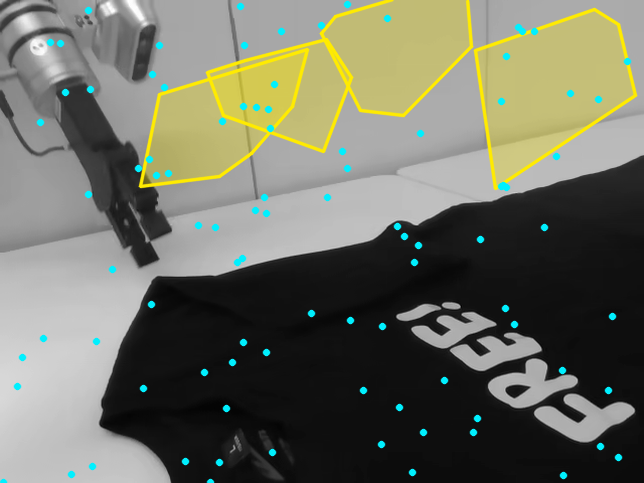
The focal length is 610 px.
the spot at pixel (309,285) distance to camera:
20.3 inches
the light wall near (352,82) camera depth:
33.9 inches
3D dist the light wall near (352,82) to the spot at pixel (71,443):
25.1 inches
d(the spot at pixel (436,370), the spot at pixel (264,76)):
21.2 inches
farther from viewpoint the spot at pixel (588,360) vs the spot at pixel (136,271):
The spot at pixel (136,271)
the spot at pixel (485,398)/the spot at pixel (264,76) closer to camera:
The spot at pixel (485,398)
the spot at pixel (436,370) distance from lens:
14.9 inches
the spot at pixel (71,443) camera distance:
14.0 inches
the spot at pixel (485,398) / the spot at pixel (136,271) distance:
15.2 inches
